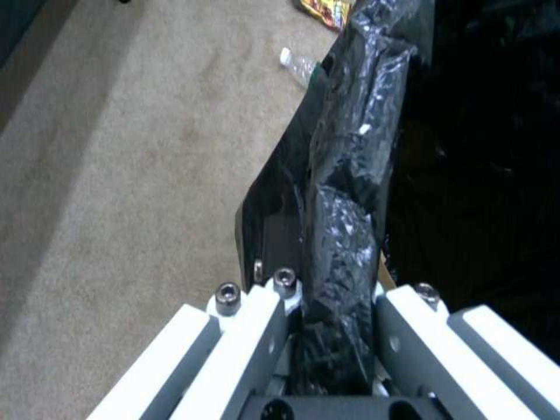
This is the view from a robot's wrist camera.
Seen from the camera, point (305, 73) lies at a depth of 72.0 centimetres.
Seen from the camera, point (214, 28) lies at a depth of 73.9 centimetres.
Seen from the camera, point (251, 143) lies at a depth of 64.8 centimetres.
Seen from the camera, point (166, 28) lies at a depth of 70.2 centimetres.
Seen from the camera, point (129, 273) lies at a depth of 49.9 centimetres.
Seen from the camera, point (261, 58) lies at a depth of 74.2 centimetres.
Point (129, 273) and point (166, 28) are 46.8 centimetres apart.
